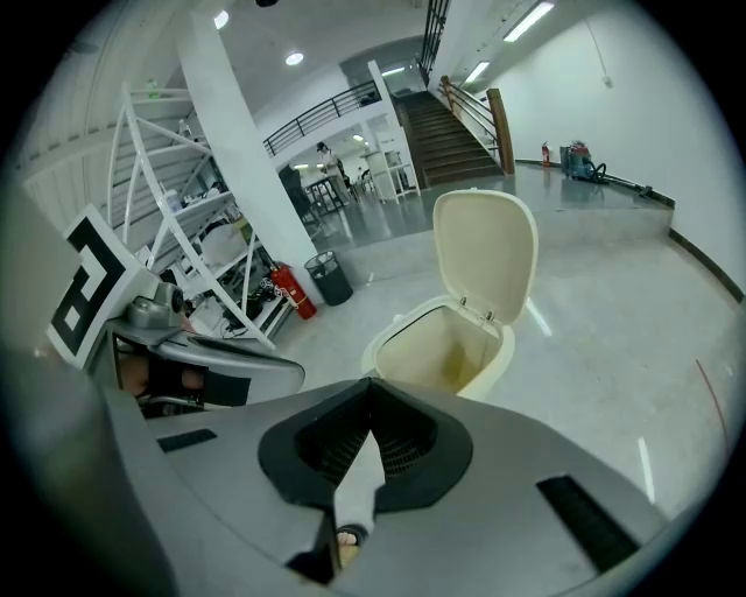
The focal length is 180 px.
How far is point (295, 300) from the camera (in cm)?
114.5
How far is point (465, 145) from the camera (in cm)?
239.4
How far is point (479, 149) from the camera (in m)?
2.247
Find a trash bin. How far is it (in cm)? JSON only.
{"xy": [324, 271], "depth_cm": 116.3}
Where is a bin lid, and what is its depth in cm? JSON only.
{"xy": [485, 231], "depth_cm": 23.3}
